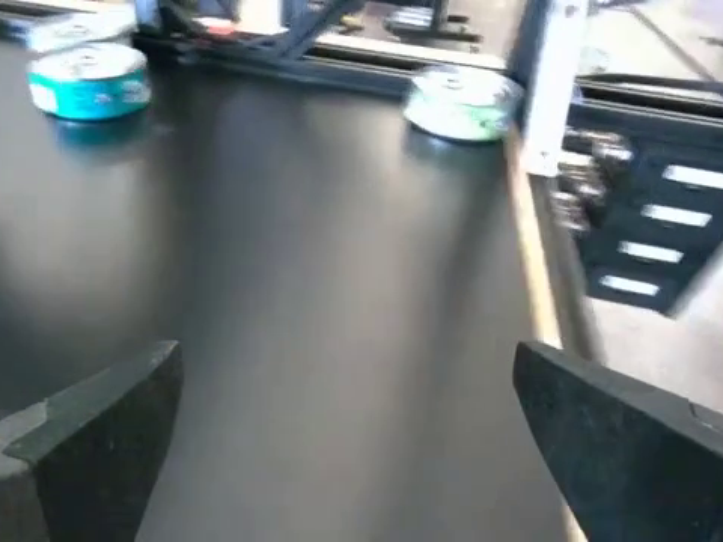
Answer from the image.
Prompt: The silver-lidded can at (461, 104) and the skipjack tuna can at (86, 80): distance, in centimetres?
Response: 28.2 cm

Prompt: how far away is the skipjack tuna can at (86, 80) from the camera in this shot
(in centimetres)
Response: 35.6 cm

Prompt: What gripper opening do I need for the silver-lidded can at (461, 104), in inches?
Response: 3.3 in

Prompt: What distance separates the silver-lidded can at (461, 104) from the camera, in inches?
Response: 14.7 in

